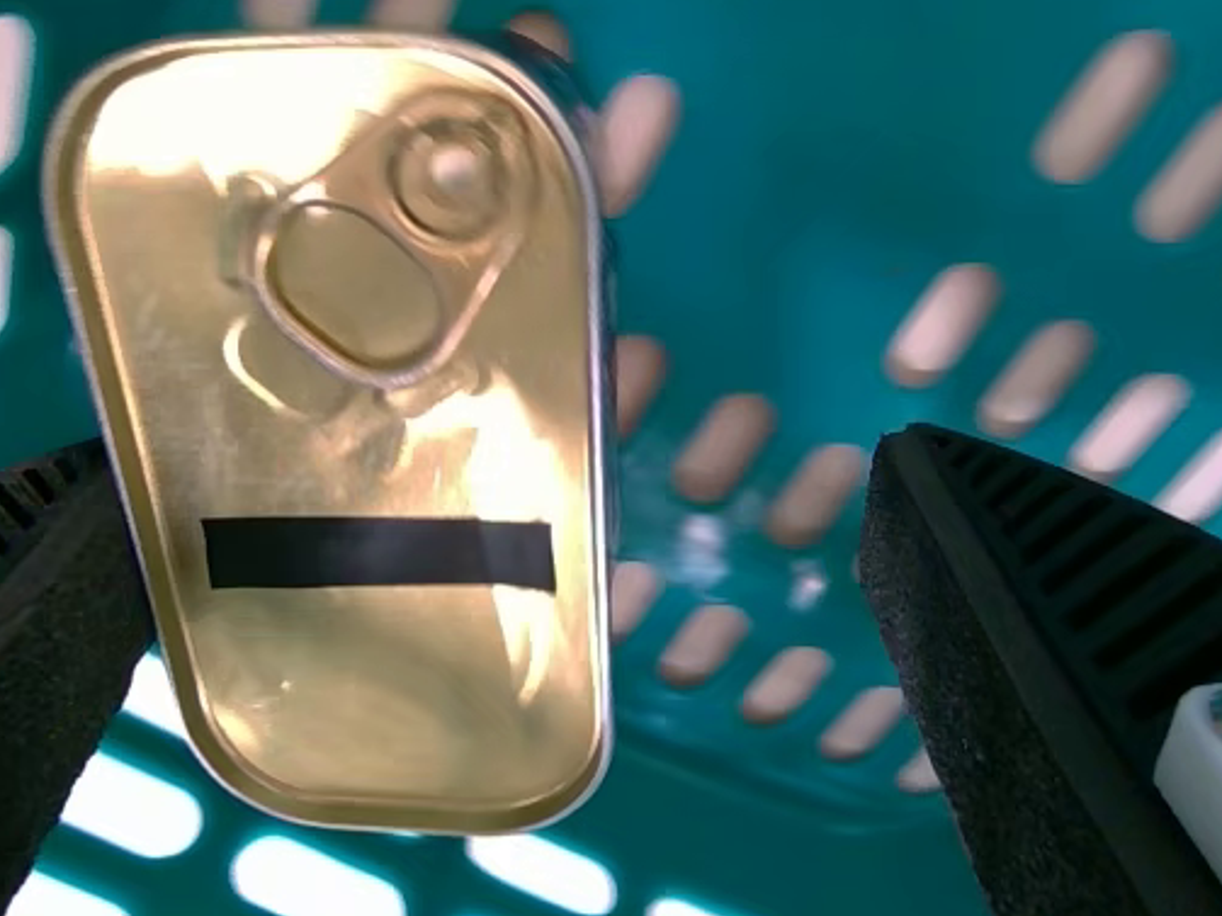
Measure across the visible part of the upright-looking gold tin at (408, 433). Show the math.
Real span ≈ 5.1 cm
Opposite edges: (105, 437), (606, 431)
Apparent span = √((606 - 105)² + (437 - 431)²) = 501 px
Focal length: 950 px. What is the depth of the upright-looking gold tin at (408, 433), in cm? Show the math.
Distance from the camera = focal length × real span / apparent span = 950 × 5.1 / 501 = 9.7 cm
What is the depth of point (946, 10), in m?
0.13
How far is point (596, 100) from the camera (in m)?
0.14
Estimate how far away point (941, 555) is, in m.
0.10
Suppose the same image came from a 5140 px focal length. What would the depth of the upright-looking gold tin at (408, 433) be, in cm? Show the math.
Distance from the camera = focal length × real span / apparent span = 5140 × 5.1 / 501 = 52.3 cm
